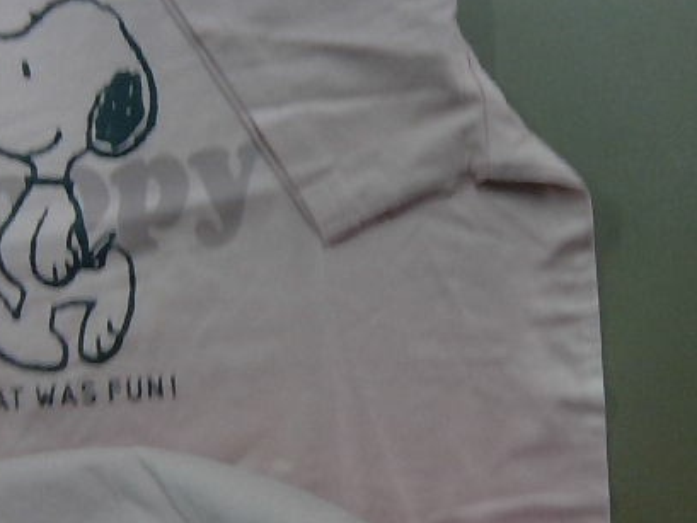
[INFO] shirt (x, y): (351, 351)
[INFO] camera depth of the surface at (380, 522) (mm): 341
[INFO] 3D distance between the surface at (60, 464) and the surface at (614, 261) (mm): 249
